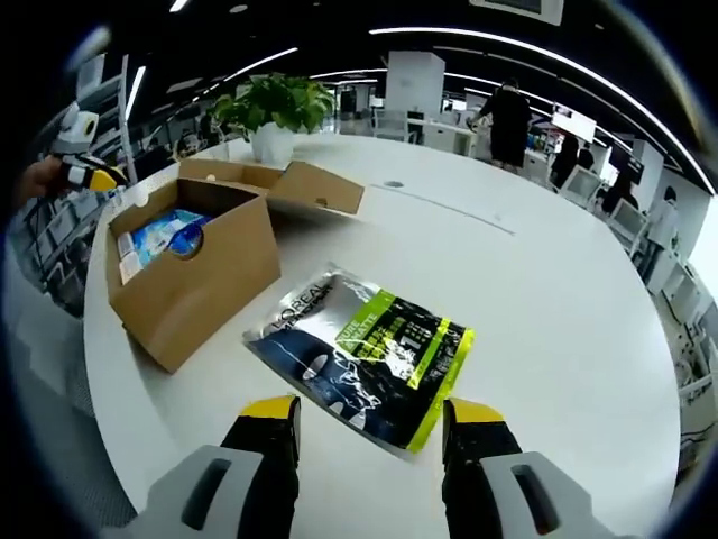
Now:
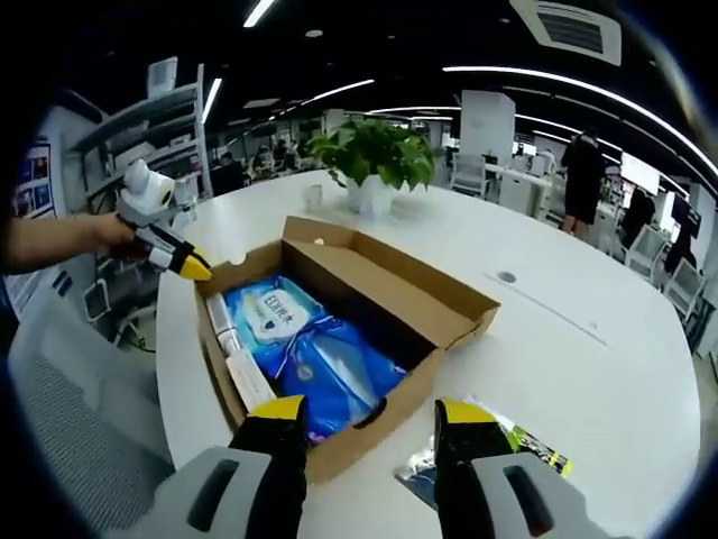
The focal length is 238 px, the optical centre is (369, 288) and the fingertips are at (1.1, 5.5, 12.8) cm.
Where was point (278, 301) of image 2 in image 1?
[172, 227]
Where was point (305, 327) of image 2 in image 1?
[184, 228]
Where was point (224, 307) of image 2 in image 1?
[130, 239]
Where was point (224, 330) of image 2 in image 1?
[127, 253]
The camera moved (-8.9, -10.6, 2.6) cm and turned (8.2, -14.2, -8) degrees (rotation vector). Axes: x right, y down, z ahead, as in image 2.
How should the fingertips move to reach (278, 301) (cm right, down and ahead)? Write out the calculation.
In image 1: (172, 227)
Lens distortion: too large to triangulate
Depth by eye ≈ 31.5 cm
Right of the camera ≈ -12.6 cm
Down from the camera ≈ 1.9 cm
Offset = (right, down, depth) − fingertips = (-12.6, 1.9, 31.5) − (1.1, 5.5, 12.8) = (-13.7, -3.6, 18.7) cm
Between the fingers? no
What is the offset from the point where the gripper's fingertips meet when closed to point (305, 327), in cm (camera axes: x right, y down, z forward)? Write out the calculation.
In image 1: (184, 228)
Lens distortion: too large to triangulate
Depth by eye ≈ 24.9 cm
Right of the camera ≈ -6.9 cm
Down from the camera ≈ 4.3 cm
Offset = (right, down, depth) − fingertips = (-6.9, 4.3, 24.9) − (1.1, 5.5, 12.8) = (-8.0, -1.2, 12.1) cm
Between the fingers? no
